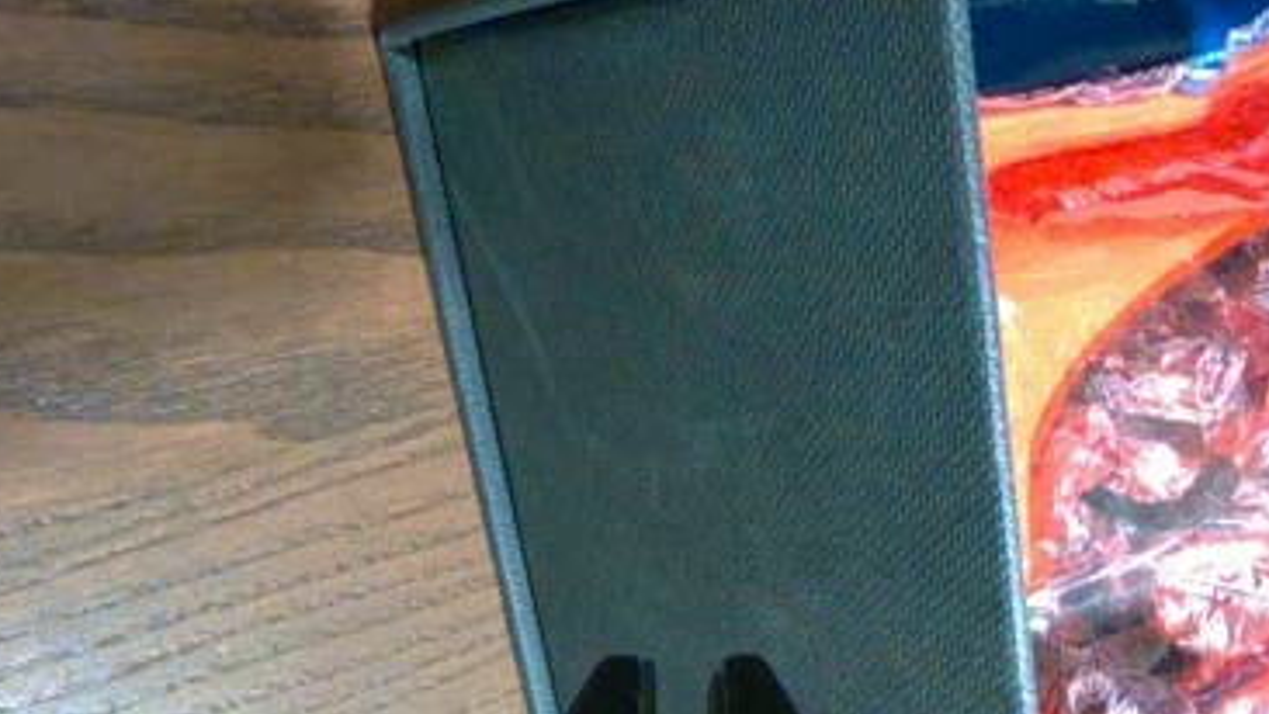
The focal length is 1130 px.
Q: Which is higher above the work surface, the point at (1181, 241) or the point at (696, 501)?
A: The one that's higher is the point at (1181, 241).
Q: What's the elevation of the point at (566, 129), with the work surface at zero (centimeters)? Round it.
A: The point at (566, 129) is 3 cm above the work surface.
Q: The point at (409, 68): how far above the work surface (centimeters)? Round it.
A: Relative to the work surface, the height of the point at (409, 68) is 0 cm.
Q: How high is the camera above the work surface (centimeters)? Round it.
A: The lens's height over the work surface is 13 cm.
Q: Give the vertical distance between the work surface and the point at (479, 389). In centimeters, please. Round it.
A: Measured up from the work surface, the point at (479, 389) is at 0 cm.
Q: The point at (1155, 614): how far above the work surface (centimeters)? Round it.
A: Relative to the work surface, the height of the point at (1155, 614) is 7 cm.
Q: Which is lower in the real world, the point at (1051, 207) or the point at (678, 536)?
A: The one that's lower is the point at (678, 536).
